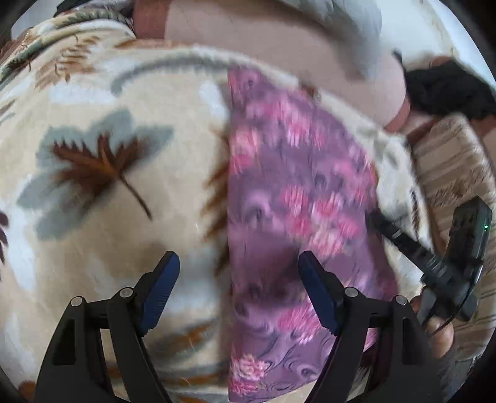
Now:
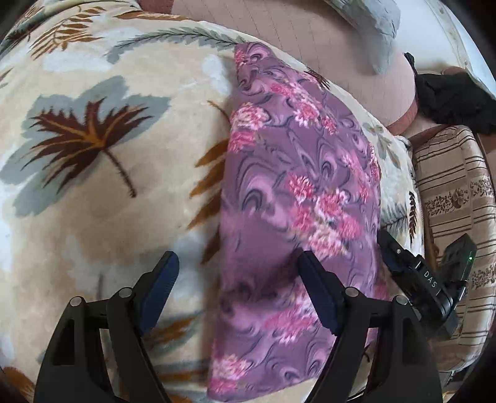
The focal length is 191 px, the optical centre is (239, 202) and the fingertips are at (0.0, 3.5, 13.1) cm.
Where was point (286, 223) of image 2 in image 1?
[284, 233]
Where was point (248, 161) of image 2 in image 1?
[247, 181]
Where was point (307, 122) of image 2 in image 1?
[297, 142]
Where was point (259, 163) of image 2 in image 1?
[256, 182]
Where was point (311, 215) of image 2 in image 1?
[308, 223]
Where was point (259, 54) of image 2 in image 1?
[251, 80]
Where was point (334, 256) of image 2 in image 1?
[335, 255]
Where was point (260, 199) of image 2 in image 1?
[259, 213]
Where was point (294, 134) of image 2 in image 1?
[286, 154]
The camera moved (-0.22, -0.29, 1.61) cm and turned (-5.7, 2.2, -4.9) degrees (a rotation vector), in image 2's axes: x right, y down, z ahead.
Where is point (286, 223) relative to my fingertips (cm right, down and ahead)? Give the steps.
Match in image 1: (284, 233)
Lens distortion: too large to triangulate
Depth by eye ≈ 11.3 cm
Right of the camera = (x - centre x) × depth / focal length = (286 - 239) × 11.3 / 191 = 2.8 cm
Down from the camera = (y - centre y) × depth / focal length = (223 - 202) × 11.3 / 191 = 1.2 cm
Offset = (right, down, depth) - fingertips = (2.8, 1.2, 11.3) - (0.0, 3.5, 13.1) = (2.8, -2.3, -1.8) cm
Would closing now pinch that exact spot? no
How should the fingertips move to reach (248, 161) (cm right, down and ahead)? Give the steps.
Match in image 1: (247, 181)
Lens distortion: small
Corrected for the turn = (247, 181) rotated by (5.7, -2.2, 4.9) degrees = (242, 162)
Disparity in x = 242 - 248 = -6 px, too small to triangulate
Depth by eye ≈ 11.7 cm
Right of the camera = (x - centre x) × depth / focal length = (248 - 239) × 11.7 / 191 = 0.6 cm
Down from the camera = (y - centre y) × depth / focal length = (161 - 202) × 11.7 / 191 = -2.5 cm
Offset = (right, down, depth) - fingertips = (0.6, -2.5, 11.7) - (0.0, 3.5, 13.1) = (0.6, -6.0, -1.4) cm
Would closing now pinch that exact spot? no
